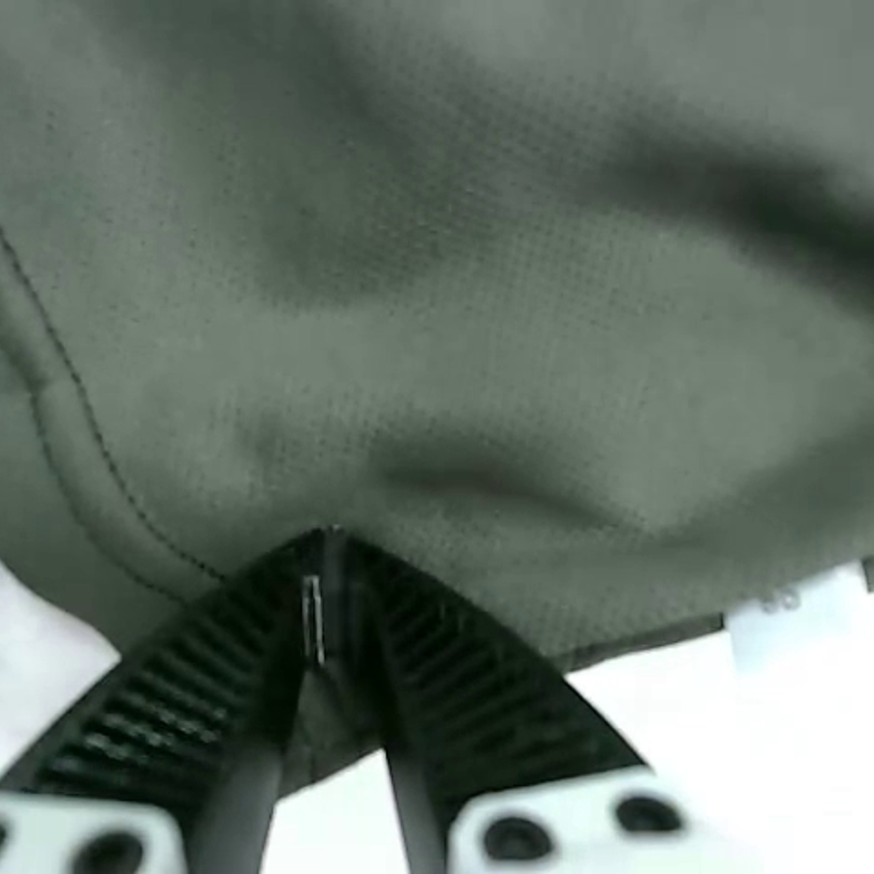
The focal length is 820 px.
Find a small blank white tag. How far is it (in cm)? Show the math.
Location: (813, 610)
Edge pixels: (732, 646), (866, 589)
Span in the image = sqrt((866 - 732)^2 + (646 - 589)^2) = 146 px
True span ≈ 2.0 cm
Distance from the camera = focal length * true span / span in the image = 820 * 2.0 / 146 = 11.2 cm
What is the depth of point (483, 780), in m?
0.077
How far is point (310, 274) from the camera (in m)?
0.115
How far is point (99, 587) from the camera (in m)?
0.119
